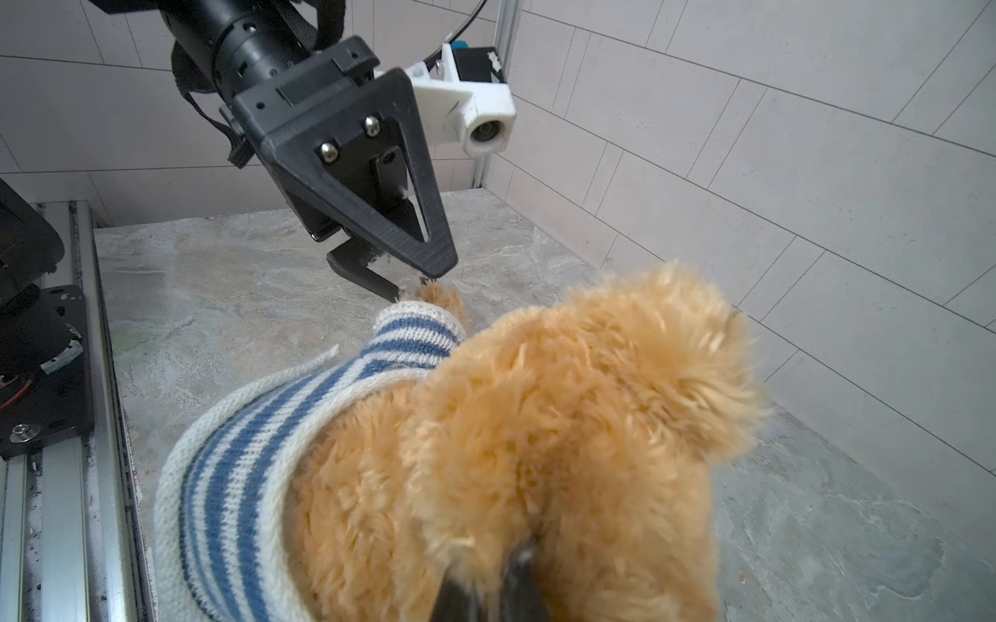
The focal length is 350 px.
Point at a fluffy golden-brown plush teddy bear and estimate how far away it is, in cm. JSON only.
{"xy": [555, 441], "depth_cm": 8.4}
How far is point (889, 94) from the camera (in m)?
0.398
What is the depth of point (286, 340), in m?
0.418
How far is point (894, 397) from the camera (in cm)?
45.5
